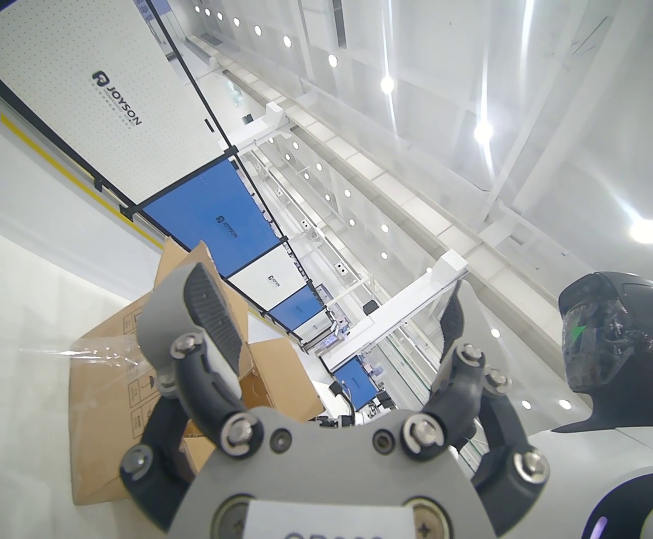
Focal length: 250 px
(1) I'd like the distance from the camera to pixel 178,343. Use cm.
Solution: Approx. 7.6 cm.
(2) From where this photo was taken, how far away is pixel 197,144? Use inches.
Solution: Approx. 81.4 in.
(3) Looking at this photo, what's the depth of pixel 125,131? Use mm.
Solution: Approx. 1743 mm.
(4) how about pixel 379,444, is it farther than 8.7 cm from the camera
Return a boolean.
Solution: False
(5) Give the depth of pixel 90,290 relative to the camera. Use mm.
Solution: Approx. 465 mm.
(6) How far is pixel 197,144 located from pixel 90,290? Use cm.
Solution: Approx. 207.9 cm.
